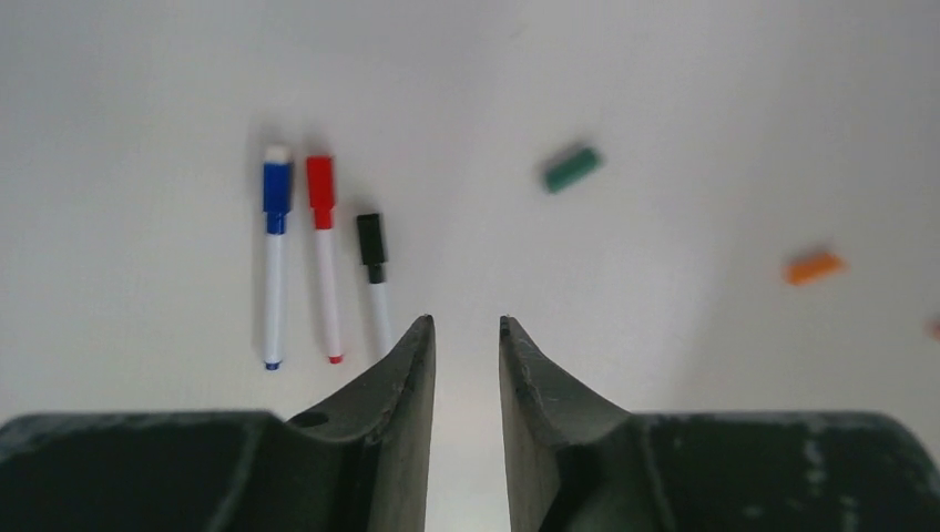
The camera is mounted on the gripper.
how far left or right do the fingers have to go to be in line with the pen at [318, 163]
Roughly is fine.
left 7 cm

